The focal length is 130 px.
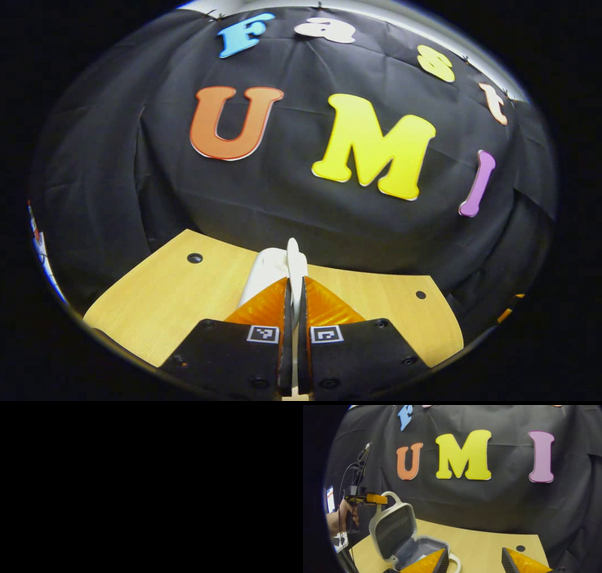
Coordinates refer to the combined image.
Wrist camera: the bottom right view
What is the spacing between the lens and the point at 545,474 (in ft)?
1.641

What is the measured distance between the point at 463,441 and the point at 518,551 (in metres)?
0.784

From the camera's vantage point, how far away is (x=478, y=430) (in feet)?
2.125

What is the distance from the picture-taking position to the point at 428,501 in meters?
0.911

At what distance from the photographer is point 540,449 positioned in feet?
1.584

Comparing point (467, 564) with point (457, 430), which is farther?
point (457, 430)

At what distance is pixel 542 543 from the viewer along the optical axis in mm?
593

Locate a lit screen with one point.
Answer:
(329, 499)

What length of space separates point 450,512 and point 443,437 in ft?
1.882

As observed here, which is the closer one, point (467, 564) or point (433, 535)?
point (467, 564)

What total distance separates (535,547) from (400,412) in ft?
5.565

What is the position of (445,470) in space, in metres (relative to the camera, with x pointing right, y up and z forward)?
(-0.050, 0.134, 0.794)

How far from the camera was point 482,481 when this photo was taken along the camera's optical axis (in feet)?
2.257

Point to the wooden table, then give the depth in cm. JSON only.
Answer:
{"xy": [490, 572], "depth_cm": 39.5}

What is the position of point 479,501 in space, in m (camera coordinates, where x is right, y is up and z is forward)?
(0.156, -0.081, 0.711)

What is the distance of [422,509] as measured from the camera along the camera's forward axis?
965 millimetres

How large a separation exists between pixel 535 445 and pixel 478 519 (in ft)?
1.986

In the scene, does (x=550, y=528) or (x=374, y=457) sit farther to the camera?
(x=374, y=457)

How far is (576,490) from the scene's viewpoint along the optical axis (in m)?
0.457
